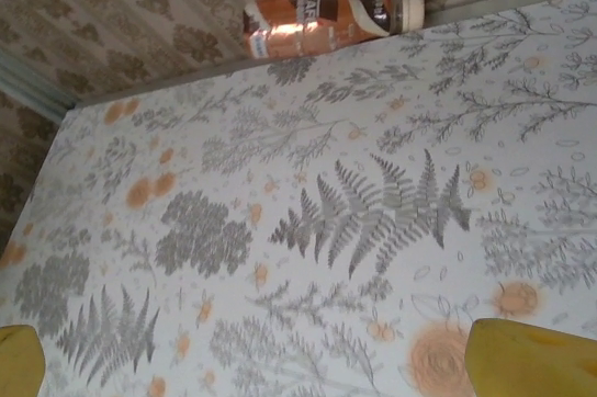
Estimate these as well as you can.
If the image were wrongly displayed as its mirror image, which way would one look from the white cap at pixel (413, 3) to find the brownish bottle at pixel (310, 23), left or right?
right
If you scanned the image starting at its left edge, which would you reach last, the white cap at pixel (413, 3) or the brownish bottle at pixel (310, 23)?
the white cap
